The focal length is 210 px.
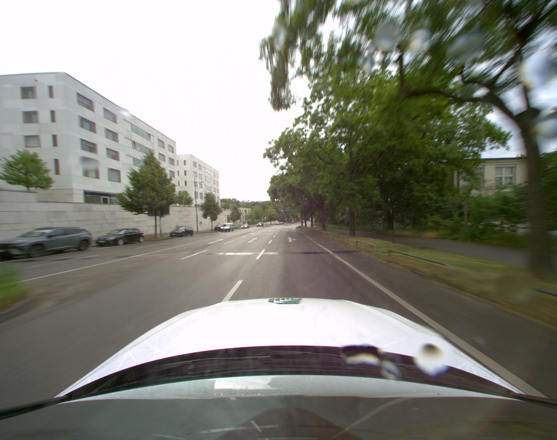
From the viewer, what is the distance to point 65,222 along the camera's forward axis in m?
20.4

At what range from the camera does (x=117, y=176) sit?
109ft

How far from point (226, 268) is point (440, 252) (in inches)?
327

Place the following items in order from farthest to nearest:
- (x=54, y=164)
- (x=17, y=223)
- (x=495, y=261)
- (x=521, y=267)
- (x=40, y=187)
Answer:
1. (x=54, y=164)
2. (x=40, y=187)
3. (x=17, y=223)
4. (x=495, y=261)
5. (x=521, y=267)

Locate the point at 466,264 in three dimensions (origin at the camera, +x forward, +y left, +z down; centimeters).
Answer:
(583, -516, 127)

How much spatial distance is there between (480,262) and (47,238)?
68.2ft

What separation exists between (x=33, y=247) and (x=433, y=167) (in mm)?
26152

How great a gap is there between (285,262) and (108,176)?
35965 mm

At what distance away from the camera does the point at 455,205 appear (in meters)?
13.4

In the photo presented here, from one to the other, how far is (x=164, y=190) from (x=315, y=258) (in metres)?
21.3

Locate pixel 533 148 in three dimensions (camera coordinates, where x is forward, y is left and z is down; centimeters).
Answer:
(408, -493, -135)

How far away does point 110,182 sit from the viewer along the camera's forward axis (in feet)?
104

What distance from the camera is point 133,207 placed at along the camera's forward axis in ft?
74.3

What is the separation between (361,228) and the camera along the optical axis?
84.1 ft

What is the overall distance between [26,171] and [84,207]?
19.4ft

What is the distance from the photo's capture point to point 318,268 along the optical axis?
6859 millimetres

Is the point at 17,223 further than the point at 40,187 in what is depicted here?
No

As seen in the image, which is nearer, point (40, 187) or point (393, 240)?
point (393, 240)

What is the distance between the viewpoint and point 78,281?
575 cm

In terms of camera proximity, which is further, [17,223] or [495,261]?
[17,223]

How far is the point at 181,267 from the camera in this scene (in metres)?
7.43

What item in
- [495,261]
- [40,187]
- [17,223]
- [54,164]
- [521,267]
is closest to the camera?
[521,267]

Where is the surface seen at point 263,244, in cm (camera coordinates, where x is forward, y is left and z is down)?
(1494, 135, 181)
